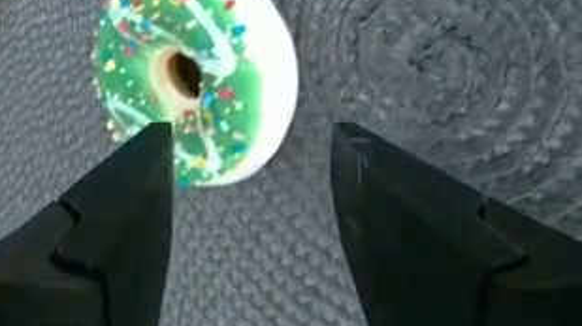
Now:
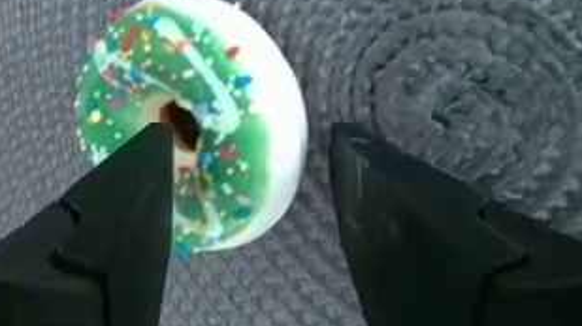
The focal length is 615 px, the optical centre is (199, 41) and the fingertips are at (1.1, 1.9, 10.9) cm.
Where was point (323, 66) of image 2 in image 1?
[313, 20]
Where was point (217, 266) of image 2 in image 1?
[219, 205]
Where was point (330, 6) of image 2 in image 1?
out of view
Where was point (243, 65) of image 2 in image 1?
[239, 15]
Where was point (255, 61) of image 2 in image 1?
[249, 12]
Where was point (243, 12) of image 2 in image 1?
out of view
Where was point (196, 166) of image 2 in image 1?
[198, 108]
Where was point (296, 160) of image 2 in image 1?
[287, 103]
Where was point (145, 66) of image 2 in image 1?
[154, 19]
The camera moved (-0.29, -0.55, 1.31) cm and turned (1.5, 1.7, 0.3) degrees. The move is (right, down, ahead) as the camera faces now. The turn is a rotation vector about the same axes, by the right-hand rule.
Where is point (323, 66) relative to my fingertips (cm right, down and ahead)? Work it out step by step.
Match in image 1: (313, 20)
Lens distortion: small
With the camera's turn undone = (313, 20) rotated by (-1.5, -1.7, -0.3) degrees = (294, 36)
Parallax in y = 36 − 66 = -30 px
Pixels from centre = 36 − 41 = -5 px
Depth = (focal length × move down − pixels from centre × move ahead) ÷ parallax = (615 × (-0.55) − (-5) × 1.31) ÷ (-30) = (-338.25 − (-6.55)) ÷ (-30) = -331.7 ÷ (-30) = 11.1 cm
Right of the camera = (x − centre x) × depth ÷ focal length = (323 − 199) × 11.1 ÷ 615 = 2.2 cm
Down from the camera = (y − centre y) × depth ÷ focal length = (66 − 41) × 11.1 ÷ 615 = 0.5 cm
From the fingertips = (right, down, depth) − fingertips = (2.2, 0.5, 11.1) − (1.1, 1.9, 10.9) = (1.1, -1.4, 0.2) cm
Would closing now pinch that exact spot? maybe
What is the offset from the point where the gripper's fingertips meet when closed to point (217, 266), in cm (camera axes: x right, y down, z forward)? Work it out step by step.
Match in image 1: (219, 205)
Lens distortion: small
With the camera's turn undone = (219, 205) rotated by (-1.5, -1.7, -0.3) degrees = (202, 222)
Parallax in y = 222 − 266 = -44 px
Pixels from centre = 222 − 41 = 181 px
Depth = (focal length × move down − pixels from centre × move ahead) ÷ parallax = (615 × (-0.55) − 181 × 1.31) ÷ (-44) = (-338.25 − 237.11) ÷ (-44) = -575.36 ÷ (-44) = 13.1 cm
Right of the camera = (x − centre x) × depth ÷ focal length = (217 − 199) × 13.1 ÷ 615 = 0.4 cm
Down from the camera = (y − centre y) × depth ÷ focal length = (266 − 41) × 13.1 ÷ 615 = 4.8 cm
From the fingertips = (right, down, depth) − fingertips = (0.4, 4.8, 13.1) − (1.1, 1.9, 10.9) = (-0.7, 2.9, 2.2) cm
Would closing now pinch that exact spot? no
